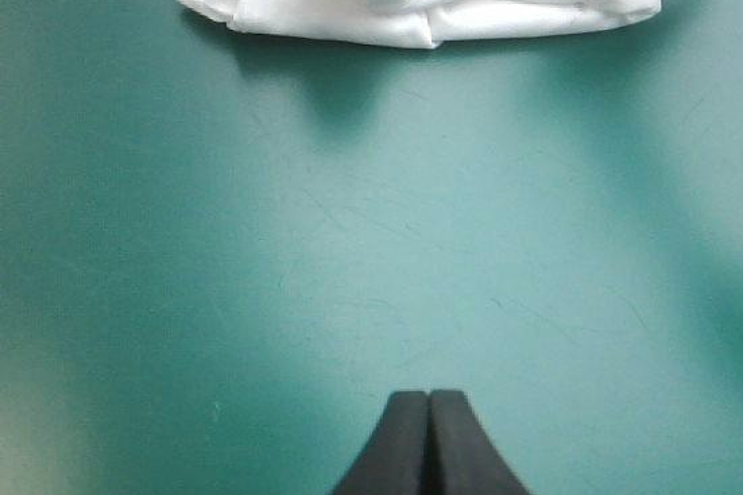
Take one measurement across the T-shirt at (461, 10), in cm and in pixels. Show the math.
Actual size ≈ 26.4 cm
Opposite edges: (190, 10), (660, 10)
Size in pixels = 660 - 190 = 470 px
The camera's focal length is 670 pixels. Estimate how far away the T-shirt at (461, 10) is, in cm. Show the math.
Depth = focal length * actual size / size in pixels = 670 * 26.4 / 470 = 37.6 cm
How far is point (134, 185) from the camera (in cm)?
32.9
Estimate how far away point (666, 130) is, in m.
0.393
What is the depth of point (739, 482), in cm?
35.8
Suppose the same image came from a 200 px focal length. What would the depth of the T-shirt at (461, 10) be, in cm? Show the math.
Depth = focal length * actual size / size in pixels = 200 * 26.4 / 470 = 11.2 cm
